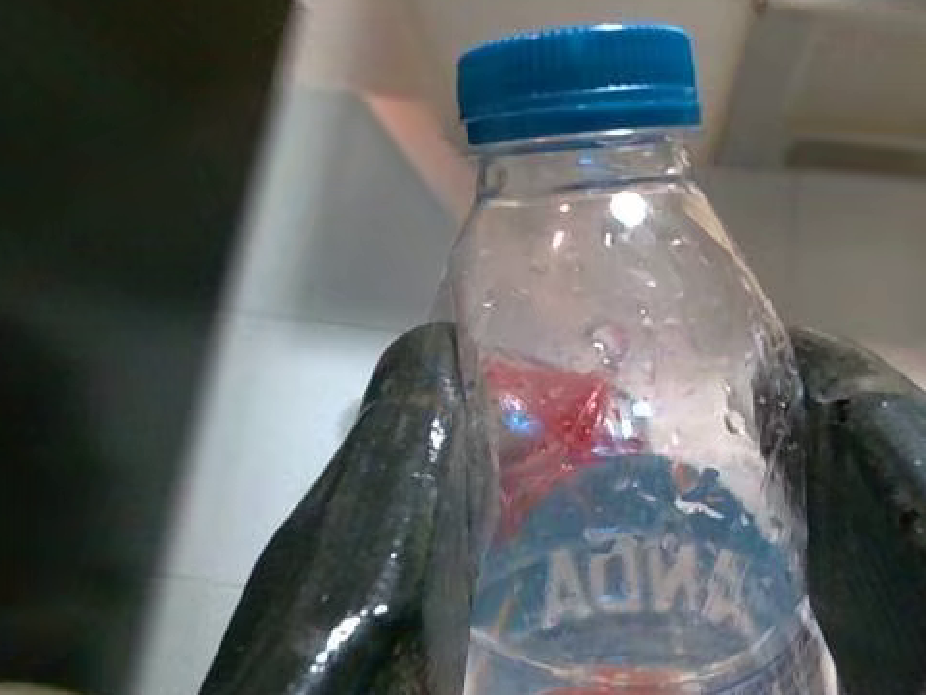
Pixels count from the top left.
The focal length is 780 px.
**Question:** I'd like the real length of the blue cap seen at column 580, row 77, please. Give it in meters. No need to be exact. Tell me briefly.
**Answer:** About 0.03 metres, I think.

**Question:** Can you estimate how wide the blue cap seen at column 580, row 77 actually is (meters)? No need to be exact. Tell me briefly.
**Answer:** 0.01 metres

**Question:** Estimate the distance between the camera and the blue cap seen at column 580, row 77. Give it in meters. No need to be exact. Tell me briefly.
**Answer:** Maybe 0.08 metres.

